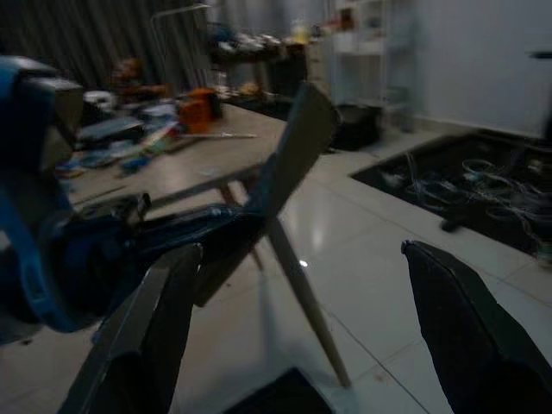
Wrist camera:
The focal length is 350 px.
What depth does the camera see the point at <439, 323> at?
3.4 inches

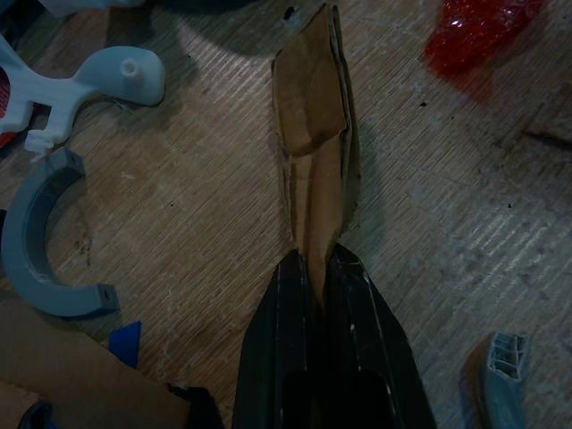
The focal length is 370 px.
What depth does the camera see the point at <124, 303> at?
5.0 inches

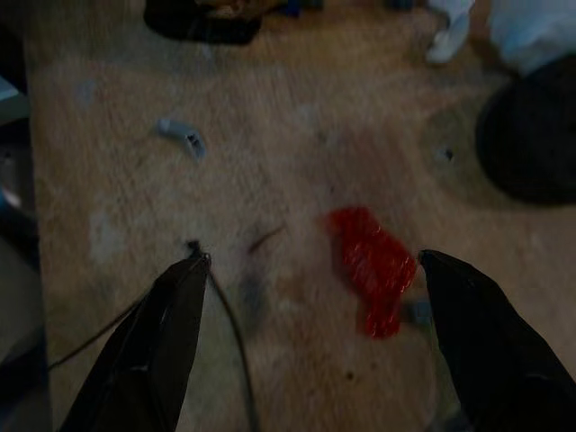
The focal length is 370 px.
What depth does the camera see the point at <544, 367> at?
2.5 inches

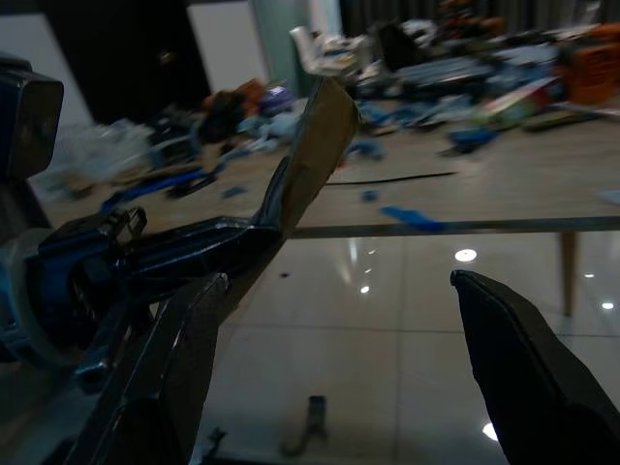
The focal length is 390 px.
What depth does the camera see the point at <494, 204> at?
15.0 inches

